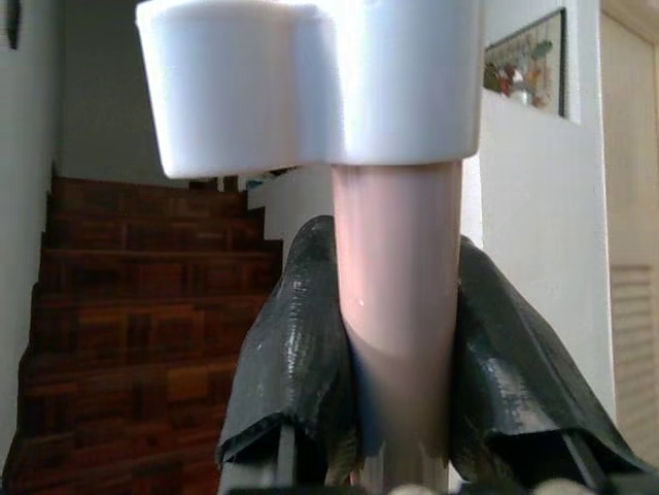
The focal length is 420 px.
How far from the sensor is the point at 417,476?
6.2 cm

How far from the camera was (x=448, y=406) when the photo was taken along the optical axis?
64mm

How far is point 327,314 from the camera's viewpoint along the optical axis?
0.212 feet

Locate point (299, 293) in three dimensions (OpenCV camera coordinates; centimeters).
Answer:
(-0.5, 0.8, 6.5)

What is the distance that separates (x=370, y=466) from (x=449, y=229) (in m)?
0.038

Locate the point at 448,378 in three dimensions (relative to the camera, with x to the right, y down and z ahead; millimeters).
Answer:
(18, 21, 64)

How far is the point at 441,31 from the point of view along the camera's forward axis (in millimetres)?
66

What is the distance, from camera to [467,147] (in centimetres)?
6.0

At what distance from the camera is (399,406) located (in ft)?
0.201

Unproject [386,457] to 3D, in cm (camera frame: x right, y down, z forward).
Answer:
(0.9, 3.3, 6.3)

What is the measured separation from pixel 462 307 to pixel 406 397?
1.7 cm

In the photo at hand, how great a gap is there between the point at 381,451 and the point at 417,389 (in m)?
0.011

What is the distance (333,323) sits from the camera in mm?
64

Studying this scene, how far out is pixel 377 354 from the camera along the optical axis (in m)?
0.061

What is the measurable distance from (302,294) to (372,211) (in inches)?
0.71

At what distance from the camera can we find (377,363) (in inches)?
2.41
